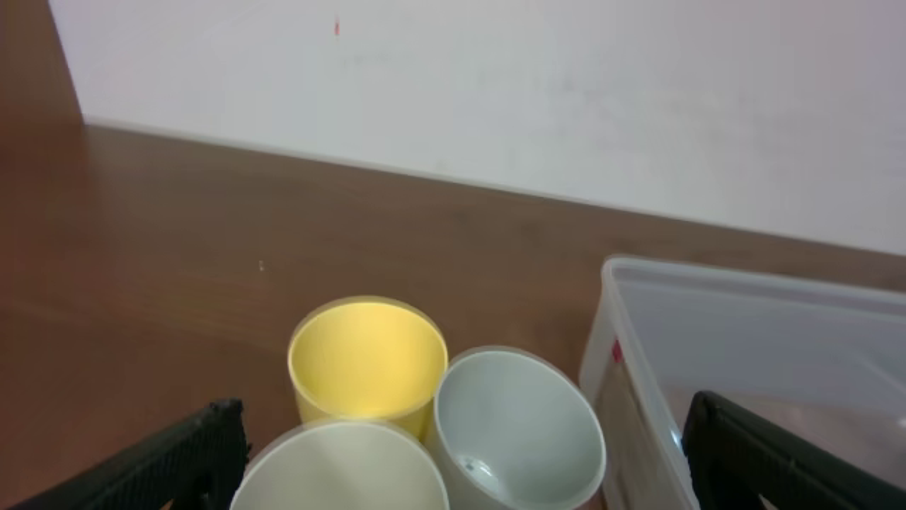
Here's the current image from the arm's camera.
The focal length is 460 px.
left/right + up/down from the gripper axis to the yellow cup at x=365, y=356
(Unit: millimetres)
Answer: left by 51 mm; down by 95 mm
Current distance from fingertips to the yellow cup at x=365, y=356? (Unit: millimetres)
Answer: 176 mm
